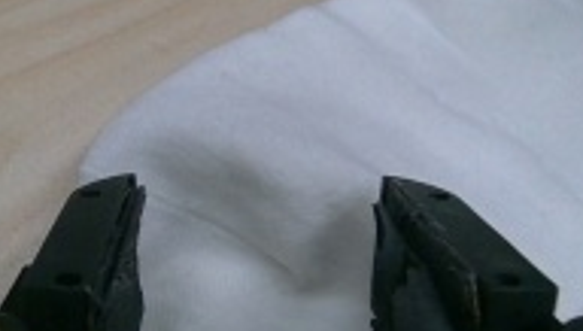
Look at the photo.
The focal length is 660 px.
the point at (359, 141) depth (from camera) (centimetres): 12
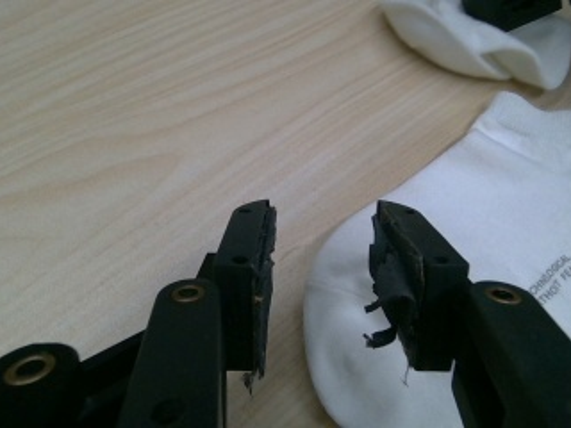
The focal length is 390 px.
the point at (325, 102) depth (from camera) (centimetres): 18
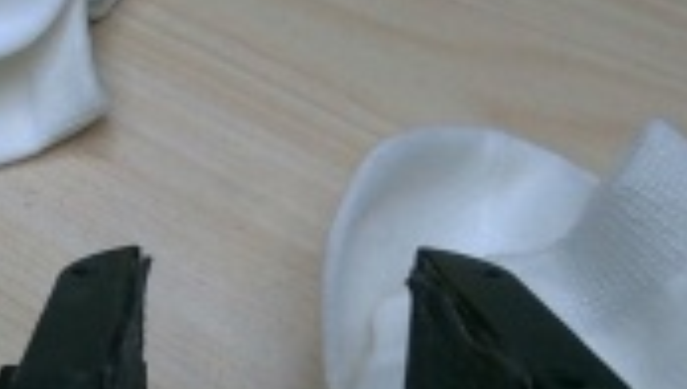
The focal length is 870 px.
the point at (61, 216) depth (from camera) (centimetres): 16
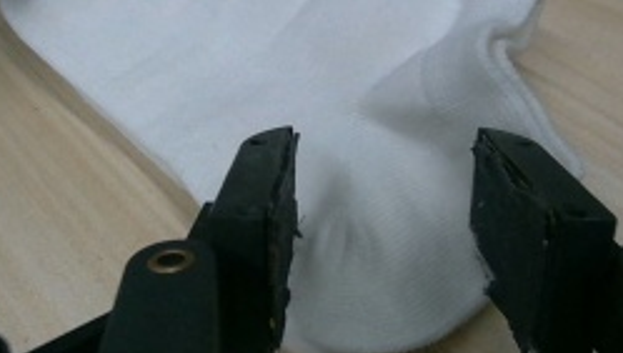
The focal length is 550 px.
the point at (91, 76) depth (from camera) (centimetres): 14
